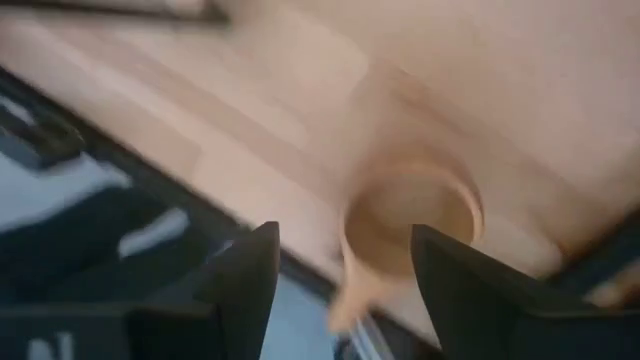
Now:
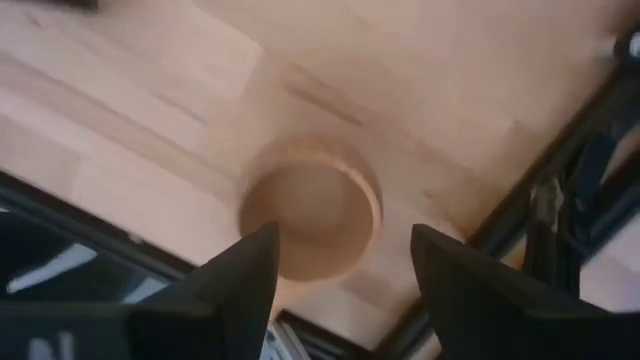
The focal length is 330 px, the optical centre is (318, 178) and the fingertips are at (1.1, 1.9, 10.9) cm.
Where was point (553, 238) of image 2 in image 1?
out of view
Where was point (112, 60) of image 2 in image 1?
[237, 68]
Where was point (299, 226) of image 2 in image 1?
[397, 231]
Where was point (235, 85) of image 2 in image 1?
[342, 92]
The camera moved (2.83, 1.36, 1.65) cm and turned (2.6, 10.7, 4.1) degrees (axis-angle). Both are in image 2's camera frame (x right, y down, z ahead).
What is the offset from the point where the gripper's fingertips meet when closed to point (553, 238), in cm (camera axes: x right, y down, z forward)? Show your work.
Match in image 1: out of view, so can't triangulate
Depth by eye ~ 20.3 cm
Right of the camera = (x - centre x) * depth / focal length = (553 - 318) * 20.3 / 330 = 14.5 cm
Down from the camera = (y - centre y) * depth / focal length = (238 - 178) * 20.3 / 330 = 3.7 cm
Offset = (right, down, depth) - fingertips = (14.5, 3.7, 20.3) - (1.1, 1.9, 10.9) = (13.4, 1.8, 9.4) cm
If I closed now, would that point be between the fingertips? no
